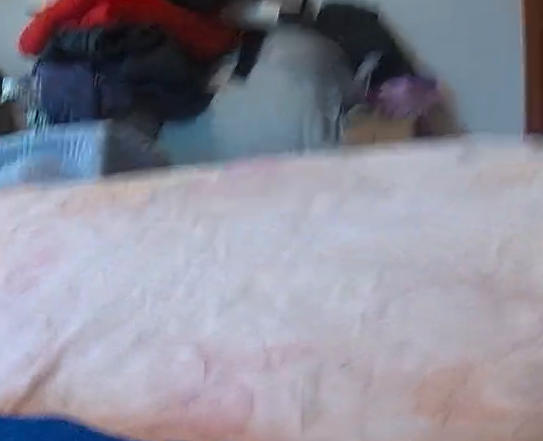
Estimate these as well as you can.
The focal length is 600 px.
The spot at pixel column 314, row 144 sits 183.8 cm from the camera.
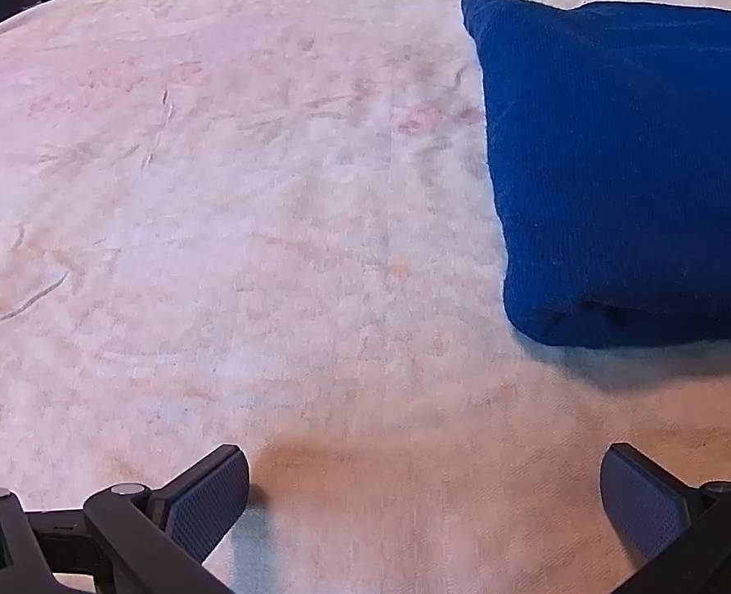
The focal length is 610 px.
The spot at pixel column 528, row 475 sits 15.0 cm from the camera.
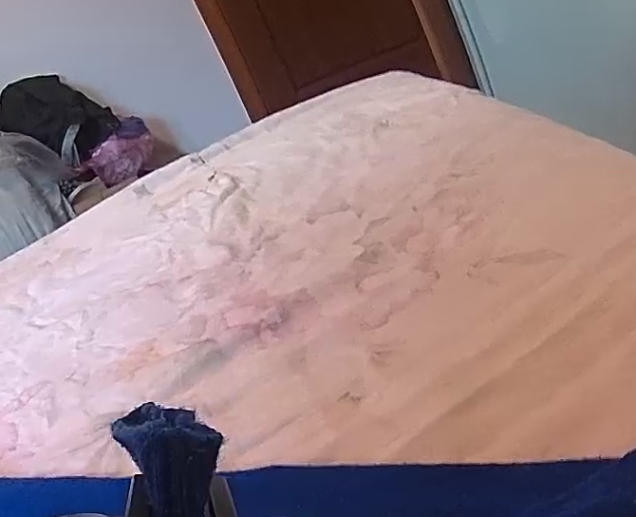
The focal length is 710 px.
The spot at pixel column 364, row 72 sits 248.4 cm from the camera.
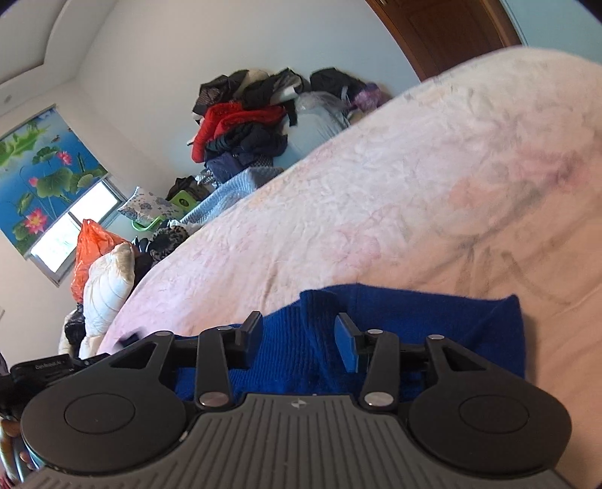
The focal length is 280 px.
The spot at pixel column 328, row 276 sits 25.7 cm from the camera.
